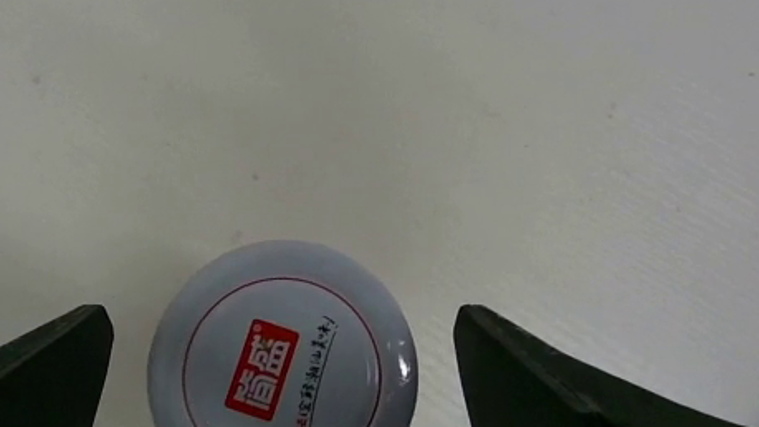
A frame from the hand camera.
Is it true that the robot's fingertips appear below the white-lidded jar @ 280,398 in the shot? no
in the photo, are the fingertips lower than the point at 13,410 no
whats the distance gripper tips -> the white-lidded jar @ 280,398 roughly 18 millimetres
